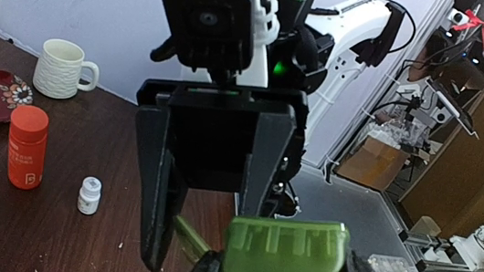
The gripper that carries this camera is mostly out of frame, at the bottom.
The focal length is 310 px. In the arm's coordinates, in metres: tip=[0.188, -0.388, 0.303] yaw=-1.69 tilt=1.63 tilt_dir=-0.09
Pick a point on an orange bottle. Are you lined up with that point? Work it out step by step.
Orange bottle: pixel (29, 120)
Spot straight below the gripper: (281, 267)
Offset right in the image ≈ -0.250 m
Offset up in the image ≈ 0.193 m
Image right, in the arm's axes = (cos(yaw), sin(yaw)) = (cos(-1.69), sin(-1.69)) = (-0.119, -0.993)
Image up, in the arm's axes = (-sin(yaw), cos(yaw)) = (0.993, -0.119)
Move = offset right × image right + offset up × image up = -0.250 × (-0.119, -0.993) + 0.193 × (0.993, -0.119) = (0.221, 0.225) m
Goal = tip + move = (0.188, -0.388) + (0.221, 0.225) = (0.409, -0.163) m
Distance to move = √(0.221² + 0.225²) = 0.315 m
Lined up (within 0.02 m)? 0.315 ≥ 0.02, so no
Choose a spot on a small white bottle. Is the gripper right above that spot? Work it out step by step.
Small white bottle: pixel (90, 192)
Spot straight below the gripper: (281, 267)
Offset right in the image ≈ -0.149 m
Offset up in the image ≈ 0.208 m
Image right, in the arm's axes = (cos(yaw), sin(yaw)) = (cos(-1.69), sin(-1.69)) = (-0.119, -0.993)
Image up, in the arm's axes = (-sin(yaw), cos(yaw)) = (0.993, -0.119)
Move = offset right × image right + offset up × image up = -0.149 × (-0.119, -0.993) + 0.208 × (0.993, -0.119) = (0.224, 0.123) m
Goal = tip + move = (0.188, -0.388) + (0.224, 0.123) = (0.412, -0.265) m
Distance to move = √(0.224² + 0.123²) = 0.256 m
Lined up (within 0.02 m)? 0.256 ≥ 0.02, so no
